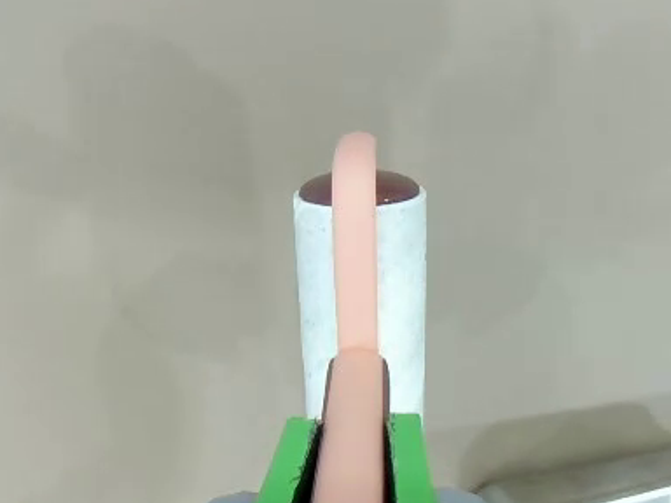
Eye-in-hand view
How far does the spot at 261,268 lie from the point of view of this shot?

Approximately 0.289 m.

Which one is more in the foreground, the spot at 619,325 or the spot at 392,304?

The spot at 392,304 is in front.

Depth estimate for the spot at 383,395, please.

0.153 m, roughly.

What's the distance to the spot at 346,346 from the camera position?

Maybe 0.174 m.

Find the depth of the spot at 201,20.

Roughly 0.261 m.

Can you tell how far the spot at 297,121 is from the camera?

Close to 0.278 m.

